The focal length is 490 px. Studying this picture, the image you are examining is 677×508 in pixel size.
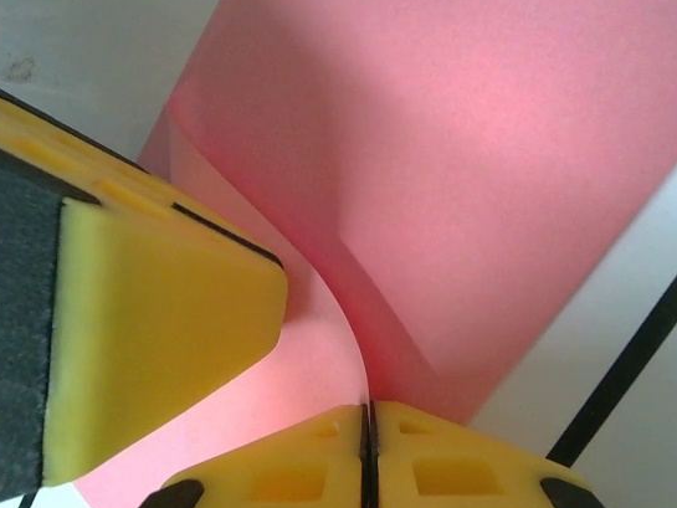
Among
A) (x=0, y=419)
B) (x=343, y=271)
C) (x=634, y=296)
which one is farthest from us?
(x=343, y=271)

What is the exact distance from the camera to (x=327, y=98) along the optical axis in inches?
3.89

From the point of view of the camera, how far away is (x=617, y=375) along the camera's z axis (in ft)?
0.253

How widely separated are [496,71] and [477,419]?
0.062m

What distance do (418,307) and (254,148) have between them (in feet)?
0.161

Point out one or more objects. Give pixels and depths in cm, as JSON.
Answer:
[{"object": "soft curve", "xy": [483, 132], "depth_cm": 8.6}]

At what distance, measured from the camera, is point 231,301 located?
0.076m

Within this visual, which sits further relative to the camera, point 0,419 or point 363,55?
point 363,55

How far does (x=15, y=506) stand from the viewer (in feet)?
0.474

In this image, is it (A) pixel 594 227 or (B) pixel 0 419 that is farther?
(A) pixel 594 227

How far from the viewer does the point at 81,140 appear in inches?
3.61

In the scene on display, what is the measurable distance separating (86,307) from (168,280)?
0.41 inches

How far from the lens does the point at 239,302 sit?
7.8 cm

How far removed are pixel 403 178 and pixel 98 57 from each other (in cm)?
8.9

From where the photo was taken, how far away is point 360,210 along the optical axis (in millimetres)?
96

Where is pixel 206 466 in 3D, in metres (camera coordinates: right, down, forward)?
(-0.018, 0.029, 0.068)

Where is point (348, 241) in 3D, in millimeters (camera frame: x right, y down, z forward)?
(2, -2, 97)

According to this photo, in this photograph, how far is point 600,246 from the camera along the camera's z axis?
0.078 metres
